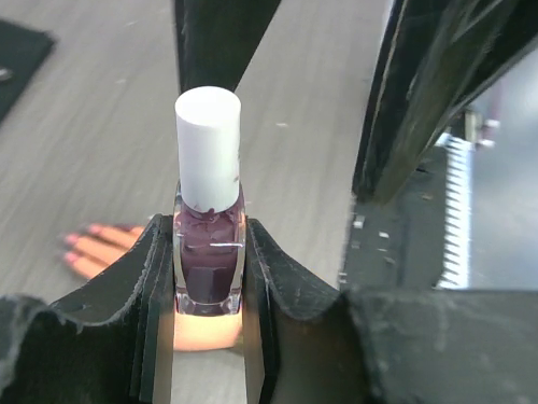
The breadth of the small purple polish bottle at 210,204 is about 0.7 in.
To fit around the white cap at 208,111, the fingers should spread 0.6 in.
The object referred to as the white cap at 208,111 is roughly 1.3 in long.
